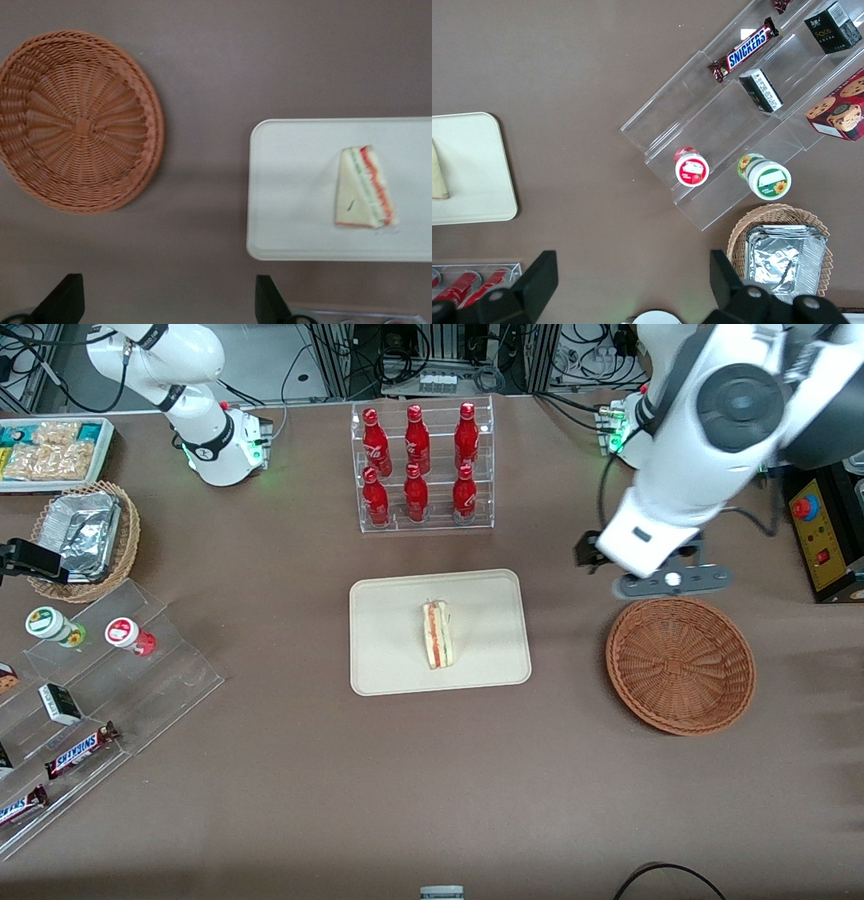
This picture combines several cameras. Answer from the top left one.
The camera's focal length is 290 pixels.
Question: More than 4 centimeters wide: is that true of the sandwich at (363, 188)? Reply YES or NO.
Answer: YES

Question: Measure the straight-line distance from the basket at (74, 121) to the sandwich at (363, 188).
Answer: About 52.5 centimeters

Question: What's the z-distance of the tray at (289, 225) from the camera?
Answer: About 54.8 centimeters

